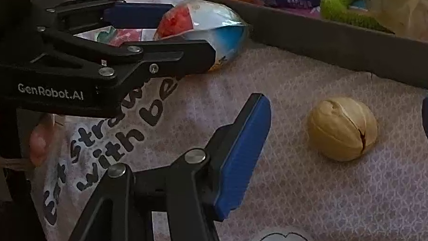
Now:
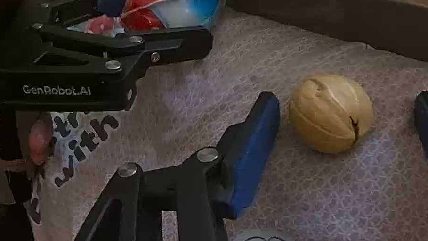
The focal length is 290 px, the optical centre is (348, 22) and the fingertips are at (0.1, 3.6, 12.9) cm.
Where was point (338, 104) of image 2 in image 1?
[350, 119]
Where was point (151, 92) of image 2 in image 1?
[180, 110]
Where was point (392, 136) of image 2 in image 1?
[392, 148]
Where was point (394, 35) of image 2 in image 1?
[395, 65]
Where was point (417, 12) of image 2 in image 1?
[415, 46]
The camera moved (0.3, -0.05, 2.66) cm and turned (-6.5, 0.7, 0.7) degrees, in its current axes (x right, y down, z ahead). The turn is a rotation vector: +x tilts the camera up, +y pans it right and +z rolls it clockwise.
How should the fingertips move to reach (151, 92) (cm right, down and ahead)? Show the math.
In image 1: (180, 110)
Lens distortion: too large to triangulate
Depth by eye ≈ 14.1 cm
Right of the camera ≈ -11.8 cm
Down from the camera ≈ 4.2 cm
Offset = (right, down, depth) - fingertips = (-11.8, 4.2, 14.1) - (0.1, 3.6, 12.9) = (-11.9, 0.6, 1.2) cm
Between the fingers? no
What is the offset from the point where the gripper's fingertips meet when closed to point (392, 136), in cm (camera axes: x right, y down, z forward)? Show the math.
In image 1: (392, 148)
Lens distortion: too large to triangulate
Depth by eye ≈ 11.2 cm
Right of the camera ≈ 1.8 cm
Down from the camera ≈ 4.7 cm
Offset = (right, down, depth) - fingertips = (1.8, 4.7, 11.2) - (0.1, 3.6, 12.9) = (1.7, 1.1, -1.7) cm
Between the fingers? yes
